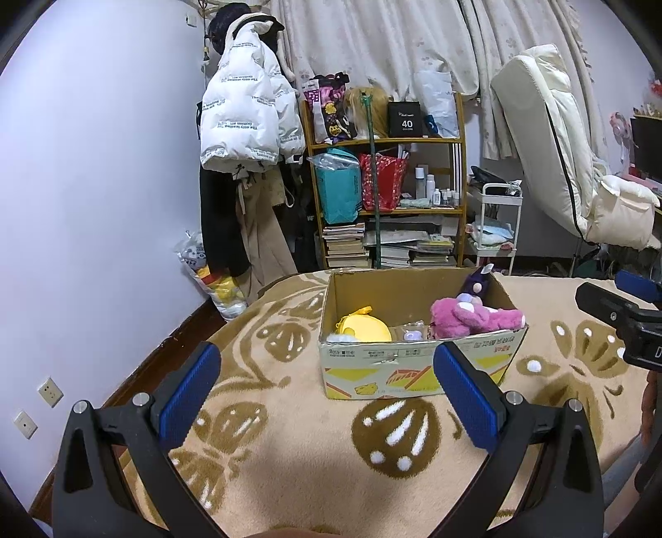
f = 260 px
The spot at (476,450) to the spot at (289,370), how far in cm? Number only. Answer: 28.6
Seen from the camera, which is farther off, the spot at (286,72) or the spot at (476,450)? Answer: spot at (286,72)
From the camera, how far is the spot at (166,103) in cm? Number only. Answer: 83.7
